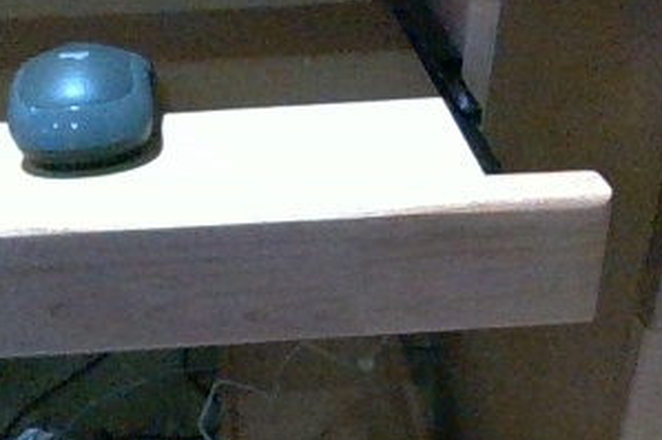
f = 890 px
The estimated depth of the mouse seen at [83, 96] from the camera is thirty-three centimetres.
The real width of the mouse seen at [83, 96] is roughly five centimetres.
